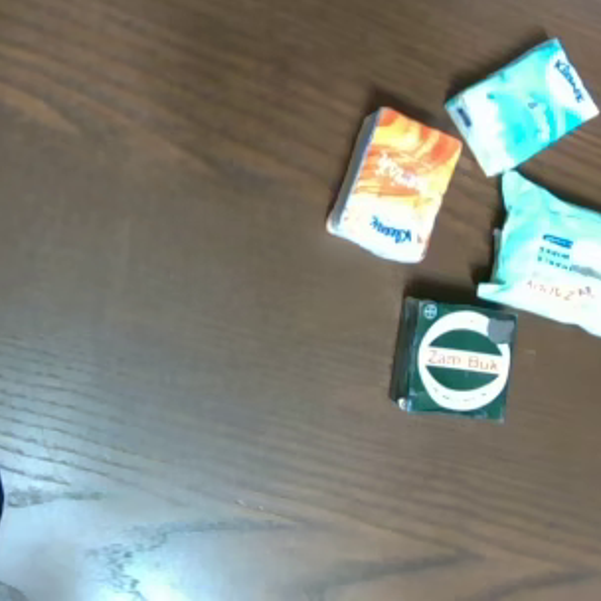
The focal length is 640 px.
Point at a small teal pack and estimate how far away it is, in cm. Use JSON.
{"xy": [526, 105], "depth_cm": 36.8}
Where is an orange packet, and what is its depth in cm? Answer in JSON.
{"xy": [404, 159], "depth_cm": 35.1}
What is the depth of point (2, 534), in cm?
32.8
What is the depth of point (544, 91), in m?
0.37
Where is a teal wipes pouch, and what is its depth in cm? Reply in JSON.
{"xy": [584, 265], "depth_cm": 36.9}
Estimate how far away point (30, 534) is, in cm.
33.1
